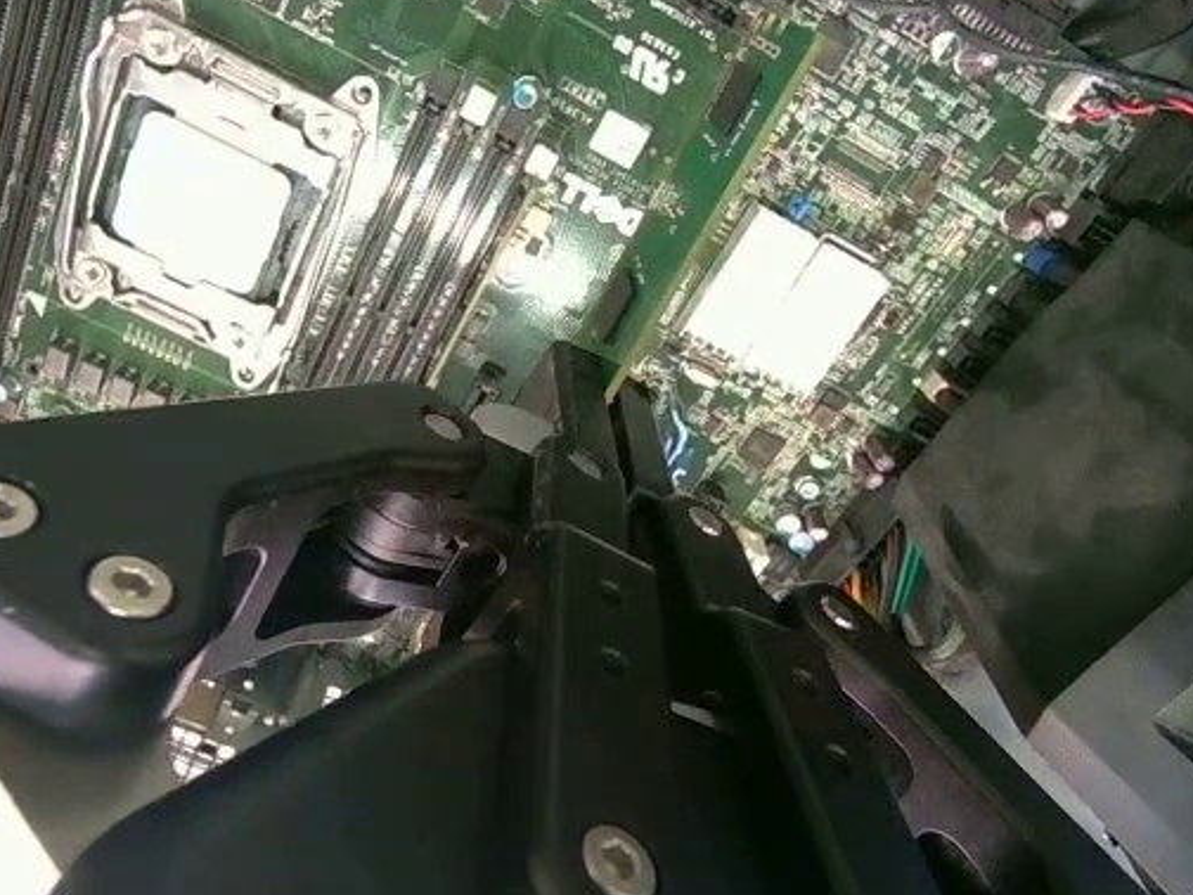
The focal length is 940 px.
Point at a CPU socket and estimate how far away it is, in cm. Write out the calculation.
Position in the image: (202, 223)
Edges: (81, 121), (338, 243)
Apparent span = √((338 − 81)² + (243 − 121)²) = 284 px
Real span ≈ 7.6 cm
Distance from the camera = focal length × real span ÷ apparent span = 940 × 7.6 ÷ 284 = 25.2 cm
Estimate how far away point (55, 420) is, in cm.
8.3
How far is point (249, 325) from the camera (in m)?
0.280
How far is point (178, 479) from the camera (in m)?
0.083
